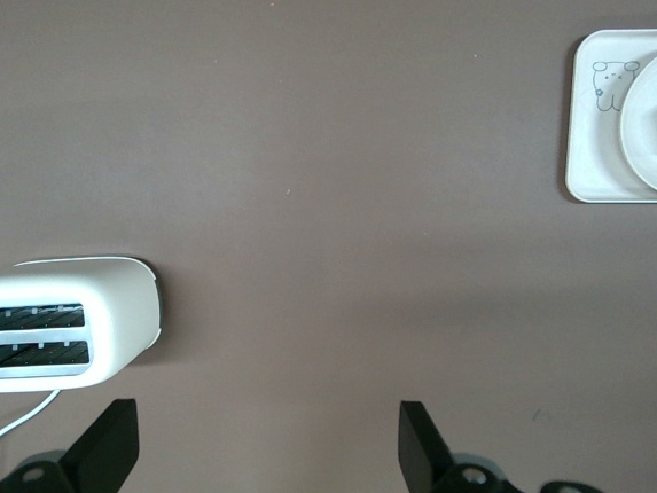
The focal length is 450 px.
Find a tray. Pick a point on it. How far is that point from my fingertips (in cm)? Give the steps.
Where the fingertips would meet: pixel (268, 427), depth ≈ 16.4 cm
Tray: pixel (591, 163), depth ≈ 59.5 cm
Forward = object depth - fingertip depth = 59.5 - 16.4 = 43.1 cm
Right of the fingertips ≈ 40.9 cm
Down from the fingertips ≈ -19.2 cm
Distance = √(forward² + right² + down²) = √(43.1² + 40.9² + (-19.2)²) = 62.4 cm
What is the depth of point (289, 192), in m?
0.61
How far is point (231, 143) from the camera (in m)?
0.60
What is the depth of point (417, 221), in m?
0.61
